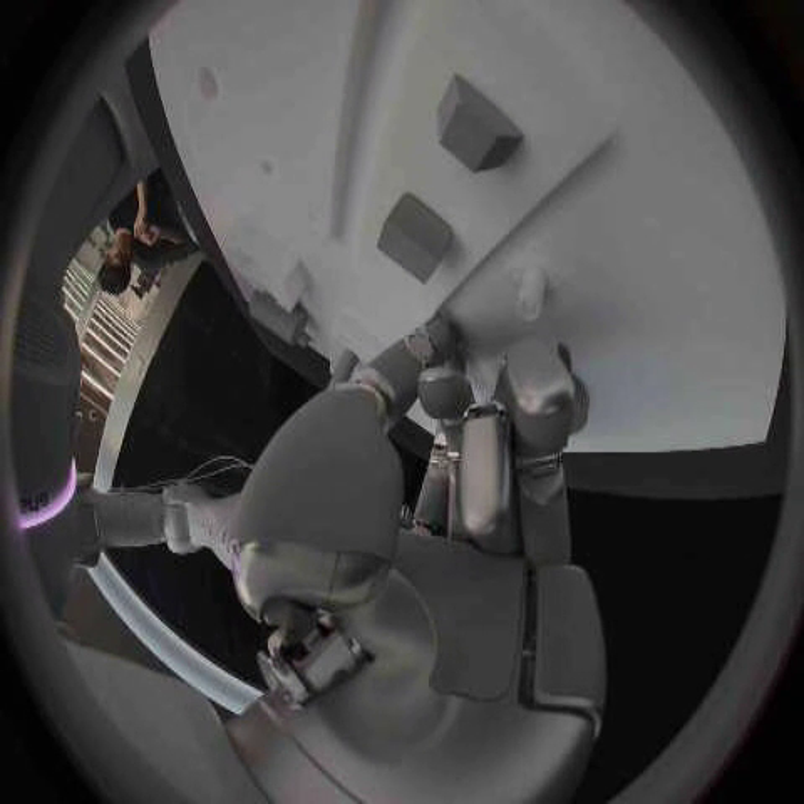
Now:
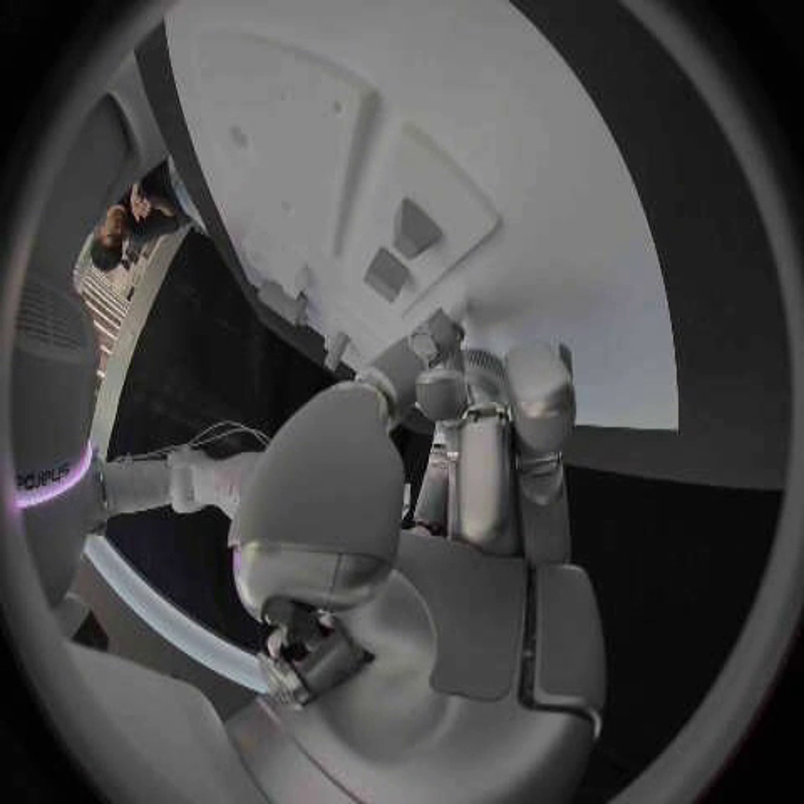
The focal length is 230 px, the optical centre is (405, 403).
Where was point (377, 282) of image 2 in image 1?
[403, 243]
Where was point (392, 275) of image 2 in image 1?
[428, 235]
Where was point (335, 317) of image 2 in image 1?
[340, 333]
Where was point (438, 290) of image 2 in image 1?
[492, 269]
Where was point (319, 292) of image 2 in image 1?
[317, 298]
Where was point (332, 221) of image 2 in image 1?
[328, 170]
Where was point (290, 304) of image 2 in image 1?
[285, 319]
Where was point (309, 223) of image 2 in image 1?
[297, 187]
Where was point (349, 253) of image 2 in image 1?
[355, 229]
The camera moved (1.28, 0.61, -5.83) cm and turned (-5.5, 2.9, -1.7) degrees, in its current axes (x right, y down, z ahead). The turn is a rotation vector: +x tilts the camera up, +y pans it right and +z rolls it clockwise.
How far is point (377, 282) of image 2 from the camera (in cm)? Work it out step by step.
Same point in image 1: (403, 243)
Lens distortion: too large to triangulate
Depth ≈ 12.1 cm
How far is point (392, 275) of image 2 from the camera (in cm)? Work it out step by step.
Same point in image 1: (428, 235)
Lens distortion: too large to triangulate
Depth ≈ 12.1 cm
